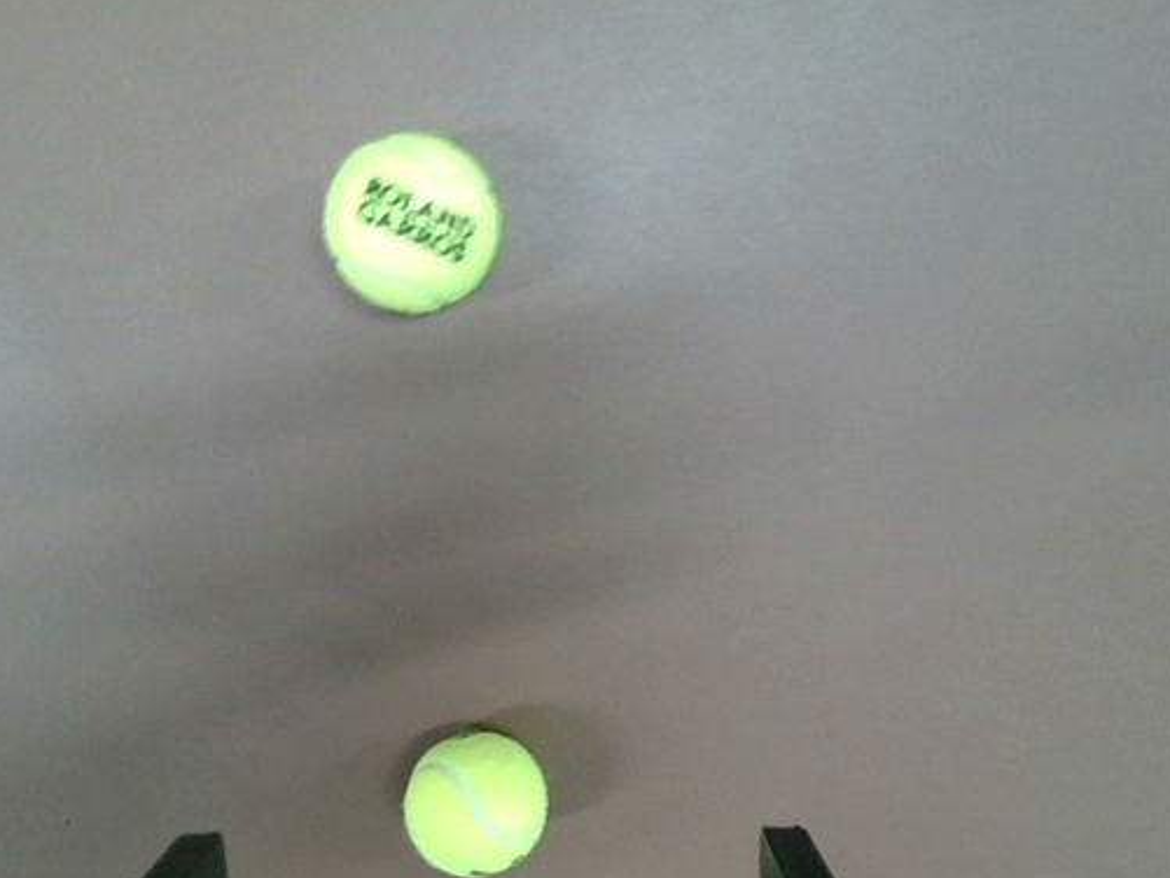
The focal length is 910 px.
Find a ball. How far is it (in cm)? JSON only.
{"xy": [412, 223], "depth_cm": 34.0}
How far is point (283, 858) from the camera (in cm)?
48.0
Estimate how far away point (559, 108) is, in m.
0.378
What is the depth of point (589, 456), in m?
0.420
